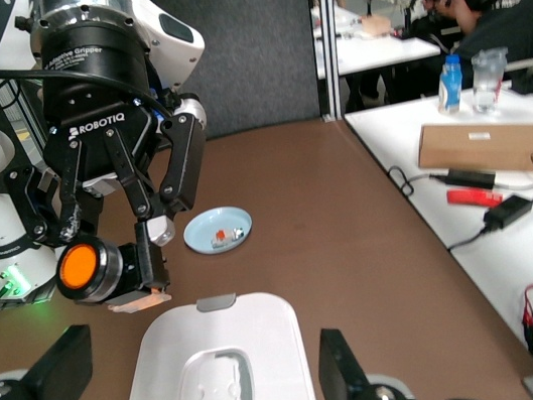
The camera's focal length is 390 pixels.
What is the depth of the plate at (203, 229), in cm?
103.4
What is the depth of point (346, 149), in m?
1.312
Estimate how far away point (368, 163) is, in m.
1.200
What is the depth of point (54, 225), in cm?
24.8
